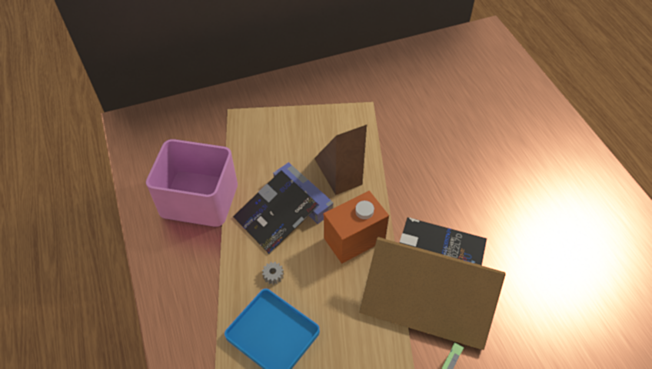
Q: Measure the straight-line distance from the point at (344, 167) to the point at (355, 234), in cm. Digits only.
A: 12
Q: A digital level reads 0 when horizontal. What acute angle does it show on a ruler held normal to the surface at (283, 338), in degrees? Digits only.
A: 90
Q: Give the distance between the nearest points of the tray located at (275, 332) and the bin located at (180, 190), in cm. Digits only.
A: 14
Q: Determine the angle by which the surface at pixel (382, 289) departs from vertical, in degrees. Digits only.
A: 44
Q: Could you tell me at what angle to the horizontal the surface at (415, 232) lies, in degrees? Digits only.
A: 0
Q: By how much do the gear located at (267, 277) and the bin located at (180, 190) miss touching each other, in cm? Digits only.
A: 11
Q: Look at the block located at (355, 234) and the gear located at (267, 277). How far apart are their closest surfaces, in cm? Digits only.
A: 8
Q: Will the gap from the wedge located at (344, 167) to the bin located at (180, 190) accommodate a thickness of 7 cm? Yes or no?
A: Yes.
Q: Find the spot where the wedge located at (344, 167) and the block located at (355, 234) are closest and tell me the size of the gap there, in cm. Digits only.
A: 6
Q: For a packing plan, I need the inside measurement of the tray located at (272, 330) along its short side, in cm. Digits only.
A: 9
